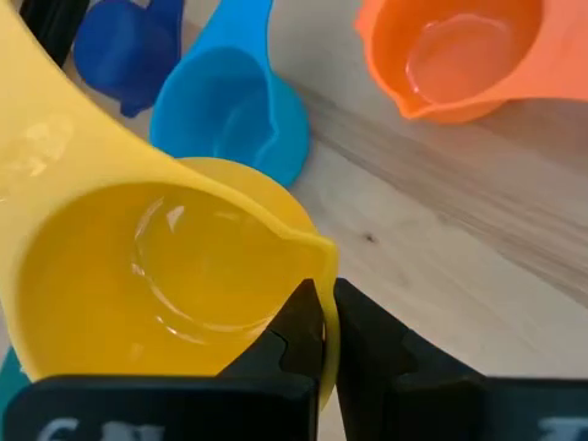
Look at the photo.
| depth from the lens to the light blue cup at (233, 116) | 26cm. |
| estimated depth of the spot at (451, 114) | 17cm. |
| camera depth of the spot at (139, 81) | 28cm. |
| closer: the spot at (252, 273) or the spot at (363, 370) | The spot at (363, 370). |
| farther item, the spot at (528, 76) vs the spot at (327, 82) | The spot at (327, 82). |
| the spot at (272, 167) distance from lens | 21cm. |
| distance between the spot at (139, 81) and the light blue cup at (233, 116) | 8cm. |
